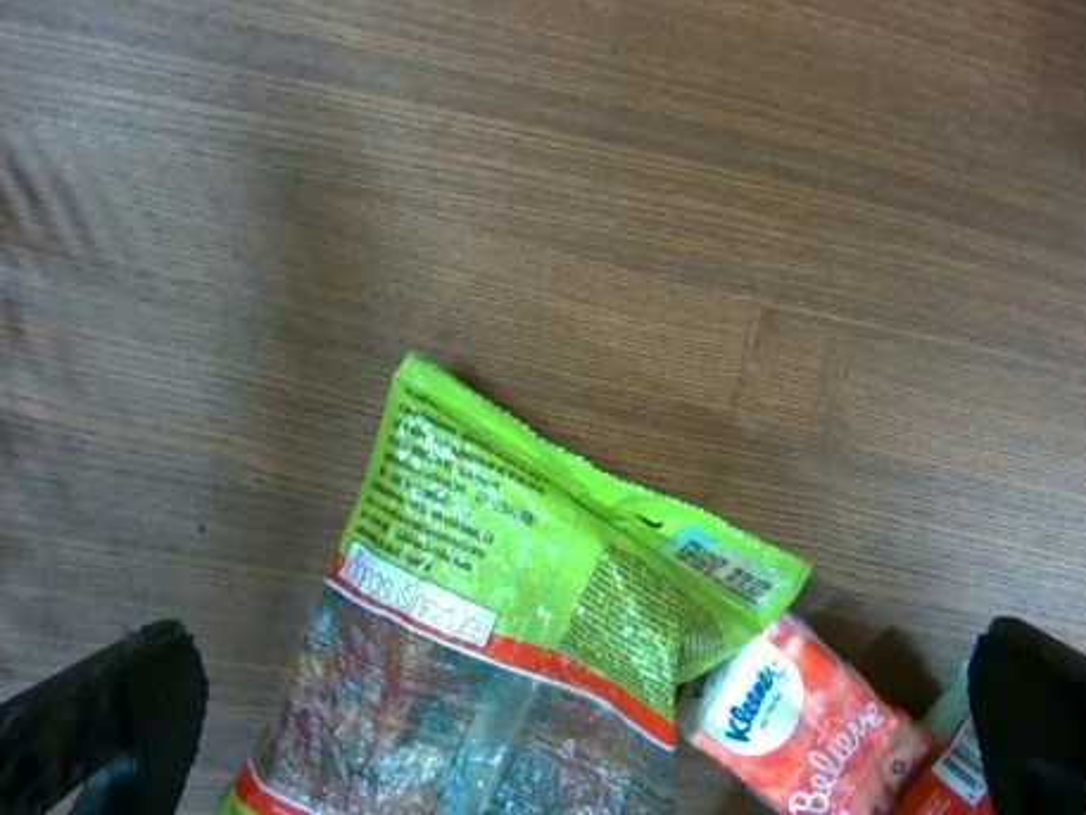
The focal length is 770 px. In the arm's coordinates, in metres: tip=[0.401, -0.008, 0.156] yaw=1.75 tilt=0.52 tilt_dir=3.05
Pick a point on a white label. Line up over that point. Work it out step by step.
White label: pixel (407, 592)
Going straight down, the gripper lands at: (520, 525)
Offset right in the picture: about -0.032 m
Offset up in the picture: about -0.021 m
Picture right, in the arm's axes = (cos(yaw), sin(yaw)) = (cos(1.75), sin(1.75)) = (-0.178, 0.984)
Picture up, in the arm's axes = (-sin(yaw), cos(yaw)) = (-0.984, -0.178)
Move = offset right * picture right + offset up * picture up = -0.032 * (-0.178, 0.984) + (-0.021) * (-0.984, -0.178) = (0.026, -0.028) m
Goal = tip + move = (0.401, -0.008) + (0.026, -0.028) = (0.427, -0.036) m
Distance to move = sqrt(0.026^2 + (-0.028)^2) = 0.038 m
Lined up before moving (within 0.02 m)? 0.038 >= 0.02, so no
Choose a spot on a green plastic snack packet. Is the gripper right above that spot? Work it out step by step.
Green plastic snack packet: pixel (545, 590)
Going straight down, the gripper lands at: (520, 525)
Offset right in the picture: about 0.007 m
Offset up in the picture: about -0.019 m
Picture right, in the arm's axes = (cos(yaw), sin(yaw)) = (cos(1.75), sin(1.75)) = (-0.178, 0.984)
Picture up, in the arm's axes = (-sin(yaw), cos(yaw)) = (-0.984, -0.178)
Move = offset right * picture right + offset up * picture up = 0.007 * (-0.178, 0.984) + (-0.019) * (-0.984, -0.178) = (0.017, 0.010) m
Goal = tip + move = (0.401, -0.008) + (0.017, 0.010) = (0.418, 0.002) m
Distance to move = sqrt(0.017^2 + 0.010^2) = 0.01972 m
Lined up (within 0.02 m)? 0.01972 < 0.02, so yes
